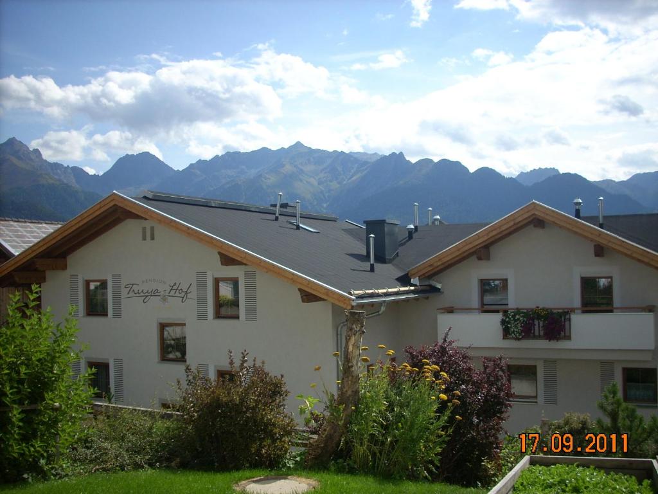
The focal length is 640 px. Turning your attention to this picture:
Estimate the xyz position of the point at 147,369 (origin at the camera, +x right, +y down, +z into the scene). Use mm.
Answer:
(-4932, 3326, 17438)

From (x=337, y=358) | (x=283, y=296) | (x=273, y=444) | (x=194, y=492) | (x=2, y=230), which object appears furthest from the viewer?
(x=2, y=230)

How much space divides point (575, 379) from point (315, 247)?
8.10 metres

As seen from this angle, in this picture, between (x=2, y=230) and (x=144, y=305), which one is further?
(x=2, y=230)

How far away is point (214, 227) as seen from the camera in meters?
17.1

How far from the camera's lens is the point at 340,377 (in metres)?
14.7

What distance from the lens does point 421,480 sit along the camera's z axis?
355 inches

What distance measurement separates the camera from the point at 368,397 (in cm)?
923

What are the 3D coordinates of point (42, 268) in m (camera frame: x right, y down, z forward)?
(-8.45, 0.63, 18.91)

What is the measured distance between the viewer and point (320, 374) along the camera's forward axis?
14984 millimetres

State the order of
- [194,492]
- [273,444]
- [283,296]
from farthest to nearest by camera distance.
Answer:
[283,296] → [273,444] → [194,492]

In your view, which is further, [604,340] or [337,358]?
[604,340]

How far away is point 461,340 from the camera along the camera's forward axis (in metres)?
17.9

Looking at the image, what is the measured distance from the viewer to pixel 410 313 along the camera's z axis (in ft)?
62.7

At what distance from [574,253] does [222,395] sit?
1175 cm

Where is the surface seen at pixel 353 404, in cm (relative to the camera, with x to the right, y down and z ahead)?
(34, 224, 916)

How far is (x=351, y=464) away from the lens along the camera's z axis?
919cm

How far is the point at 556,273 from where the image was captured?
1778cm

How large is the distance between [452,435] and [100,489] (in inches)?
211

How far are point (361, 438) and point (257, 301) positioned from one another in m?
7.32

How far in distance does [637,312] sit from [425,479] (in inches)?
404

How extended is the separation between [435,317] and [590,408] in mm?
4797

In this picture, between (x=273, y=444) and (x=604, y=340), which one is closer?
(x=273, y=444)
